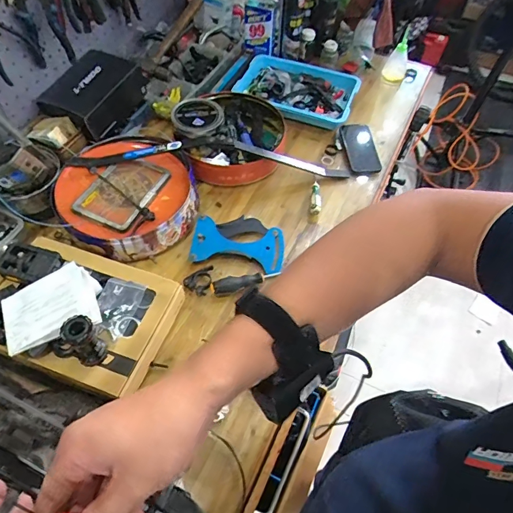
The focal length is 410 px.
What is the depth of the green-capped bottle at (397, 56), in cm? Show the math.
Edges: (409, 27), (384, 80)
Real size ≈ 17.5 cm
Size in pixels = sqrt((409 - 384)^2 + (80 - 27)^2) = 59 px
Distance = focal length * real size / size in pixels = 410 * 17.5 / 59 = 121.6 cm
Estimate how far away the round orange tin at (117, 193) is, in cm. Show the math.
Edges: (52, 199), (199, 199)
Real size ≈ 31.7 cm
Size in pixels = 199 - 52 = 147 px
Distance = focal length * real size / size in pixels = 410 * 31.7 / 147 = 88.4 cm
